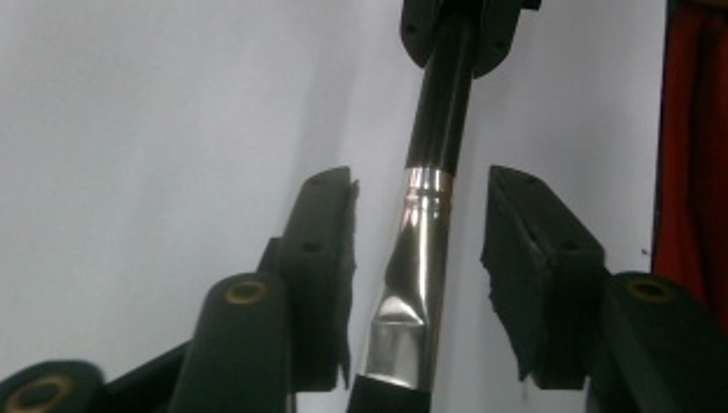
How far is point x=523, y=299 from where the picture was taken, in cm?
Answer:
That's 8 centimeters.
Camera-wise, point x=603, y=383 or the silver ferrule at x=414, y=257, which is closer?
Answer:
Point x=603, y=383, it seems.
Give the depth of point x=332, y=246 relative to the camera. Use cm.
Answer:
The depth is 7 centimeters.
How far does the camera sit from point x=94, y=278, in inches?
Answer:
I'd estimate 6 inches.
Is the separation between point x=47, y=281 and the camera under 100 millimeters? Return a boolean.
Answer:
False
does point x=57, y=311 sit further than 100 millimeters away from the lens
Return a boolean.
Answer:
True
